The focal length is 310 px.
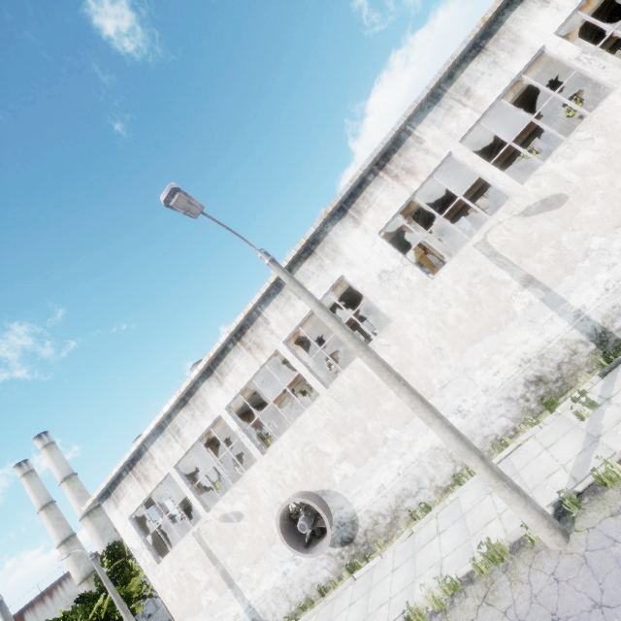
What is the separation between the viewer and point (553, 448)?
8.27 m

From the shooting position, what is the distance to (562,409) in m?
9.18

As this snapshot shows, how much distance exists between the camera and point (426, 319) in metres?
11.1

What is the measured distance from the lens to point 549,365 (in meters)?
9.91

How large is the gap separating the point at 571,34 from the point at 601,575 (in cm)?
1723

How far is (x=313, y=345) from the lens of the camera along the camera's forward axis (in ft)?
103

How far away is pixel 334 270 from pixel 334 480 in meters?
8.23

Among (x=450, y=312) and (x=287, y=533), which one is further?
(x=287, y=533)

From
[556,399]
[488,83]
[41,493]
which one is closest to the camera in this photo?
[556,399]

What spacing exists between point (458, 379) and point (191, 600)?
15.5 meters

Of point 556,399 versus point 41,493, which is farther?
point 41,493

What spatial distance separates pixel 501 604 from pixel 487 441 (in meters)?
5.13

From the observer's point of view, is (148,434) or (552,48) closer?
(552,48)

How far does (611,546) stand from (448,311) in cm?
687

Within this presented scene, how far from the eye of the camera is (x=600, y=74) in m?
9.59

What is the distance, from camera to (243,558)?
1338 centimetres

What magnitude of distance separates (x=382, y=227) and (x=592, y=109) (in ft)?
127

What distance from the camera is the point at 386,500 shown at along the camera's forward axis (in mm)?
11484

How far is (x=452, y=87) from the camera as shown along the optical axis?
1091 centimetres

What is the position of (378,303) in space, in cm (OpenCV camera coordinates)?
(257, -27, 1165)

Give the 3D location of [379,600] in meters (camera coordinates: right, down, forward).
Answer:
(2.04, 8.53, 9.15)

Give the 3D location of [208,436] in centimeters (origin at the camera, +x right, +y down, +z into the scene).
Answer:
(-575, 706, 1744)

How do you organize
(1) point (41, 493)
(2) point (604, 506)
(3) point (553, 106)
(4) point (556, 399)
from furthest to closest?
1. (1) point (41, 493)
2. (3) point (553, 106)
3. (4) point (556, 399)
4. (2) point (604, 506)
